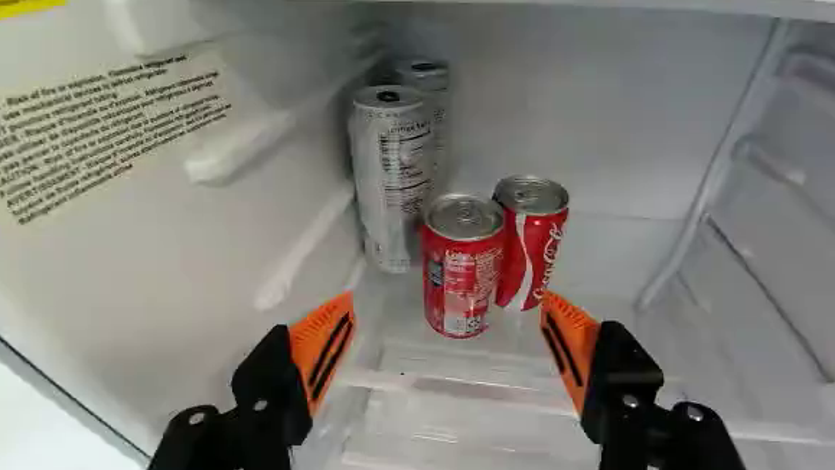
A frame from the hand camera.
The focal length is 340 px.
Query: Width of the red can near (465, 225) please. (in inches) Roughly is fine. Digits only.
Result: 2
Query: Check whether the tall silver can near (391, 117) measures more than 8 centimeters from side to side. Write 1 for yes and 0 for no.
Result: 0
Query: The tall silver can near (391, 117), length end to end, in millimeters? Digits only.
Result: 161
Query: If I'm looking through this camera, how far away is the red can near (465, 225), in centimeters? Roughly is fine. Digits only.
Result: 23
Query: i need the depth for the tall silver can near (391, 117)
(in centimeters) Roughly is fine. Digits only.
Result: 24
